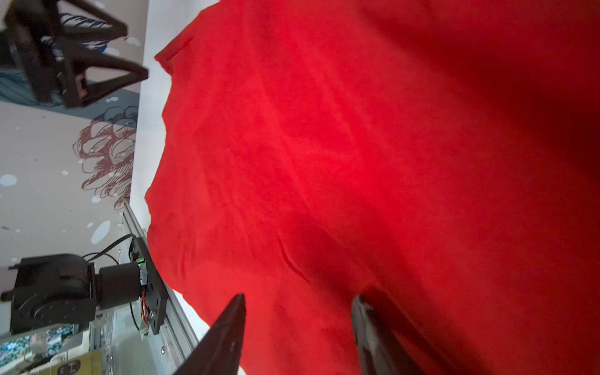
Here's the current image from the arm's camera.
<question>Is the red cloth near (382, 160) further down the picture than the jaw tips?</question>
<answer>No.</answer>
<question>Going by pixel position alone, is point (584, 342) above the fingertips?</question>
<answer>No.</answer>
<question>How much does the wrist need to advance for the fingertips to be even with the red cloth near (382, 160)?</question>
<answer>14 mm along the approach axis.</answer>
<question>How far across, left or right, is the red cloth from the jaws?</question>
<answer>About 33 mm to the right, I think.</answer>
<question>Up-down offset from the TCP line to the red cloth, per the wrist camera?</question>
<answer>Looks like 59 mm up.</answer>
